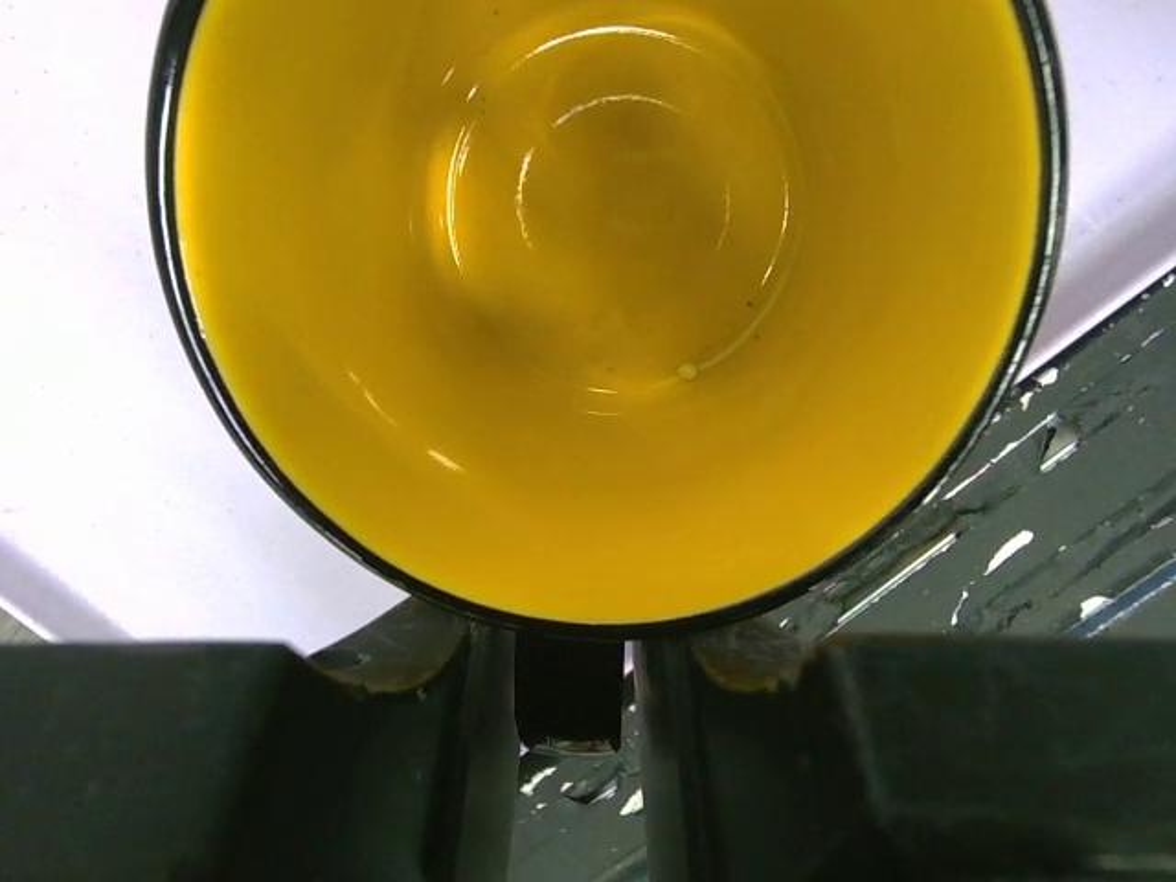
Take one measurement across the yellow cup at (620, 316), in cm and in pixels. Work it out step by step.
Actual size ≈ 8.8 cm
Endpoints: (177, 316), (1035, 316)
Size in pixels = 1035 - 177 = 858 px
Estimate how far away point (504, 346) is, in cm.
14.1
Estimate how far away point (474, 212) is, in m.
0.135
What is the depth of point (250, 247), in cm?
8.3
